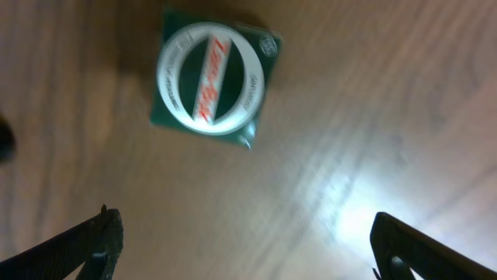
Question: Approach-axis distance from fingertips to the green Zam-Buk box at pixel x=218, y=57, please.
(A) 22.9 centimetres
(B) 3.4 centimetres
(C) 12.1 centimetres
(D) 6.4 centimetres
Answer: (D) 6.4 centimetres

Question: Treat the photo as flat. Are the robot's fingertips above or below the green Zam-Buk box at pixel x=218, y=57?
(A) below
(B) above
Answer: (A) below

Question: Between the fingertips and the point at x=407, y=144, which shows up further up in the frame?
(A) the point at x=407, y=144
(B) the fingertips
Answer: (A) the point at x=407, y=144

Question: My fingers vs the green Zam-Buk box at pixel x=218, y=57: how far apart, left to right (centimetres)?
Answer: Left by 1.5 centimetres

